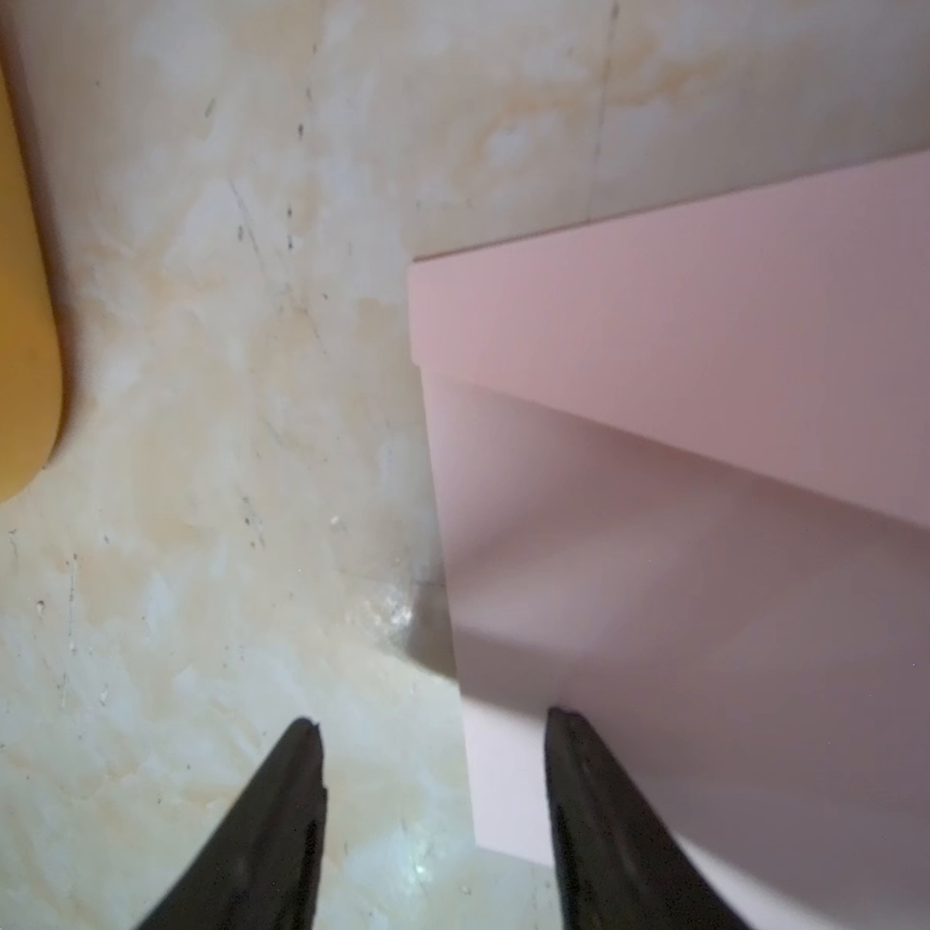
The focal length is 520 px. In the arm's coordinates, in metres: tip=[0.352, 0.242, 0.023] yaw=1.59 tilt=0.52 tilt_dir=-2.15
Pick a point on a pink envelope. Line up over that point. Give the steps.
Pink envelope: at (835, 483)
Where the gripper would land: (464, 703)
Gap right in the image ≈ 0.055 m
Gap up in the image ≈ 0.050 m
Image right, in the arm's axes = (cos(yaw), sin(yaw)) = (cos(1.59), sin(1.59)) = (-0.019, 1.000)
Image up, in the arm's axes = (-sin(yaw), cos(yaw)) = (-1.000, -0.019)
Move = gap right × image right + gap up × image up = 0.055 × (-0.019, 1.000) + 0.050 × (-1.000, -0.019) = (-0.051, 0.054) m
Target = tip + move = (0.352, 0.242) + (-0.051, 0.054) = (0.301, 0.296) m
Distance to move = √((-0.051)² + 0.054²) = 0.074 m
Lined up to begin with (within 0.02 m)? 0.074 ≥ 0.02, so no
